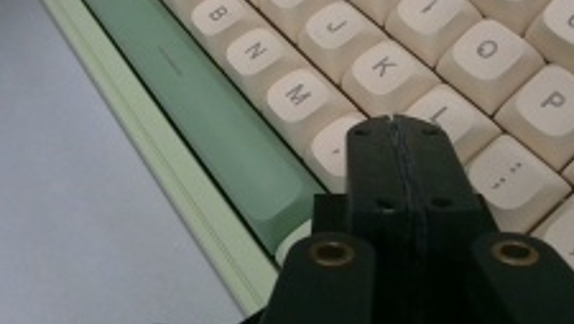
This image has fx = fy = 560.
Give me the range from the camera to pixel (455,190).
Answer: 0.072 m
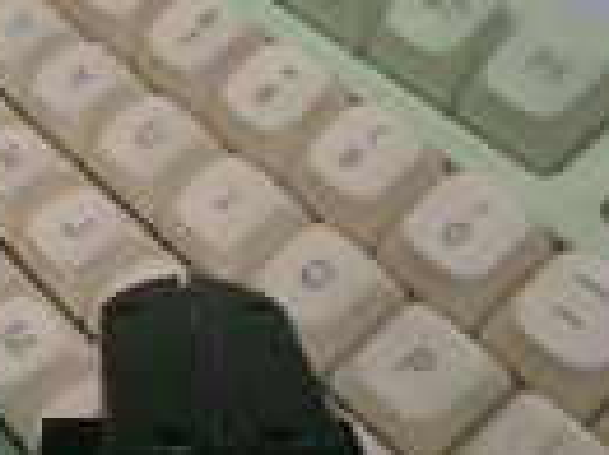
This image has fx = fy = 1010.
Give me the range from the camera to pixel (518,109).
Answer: 0.157 m
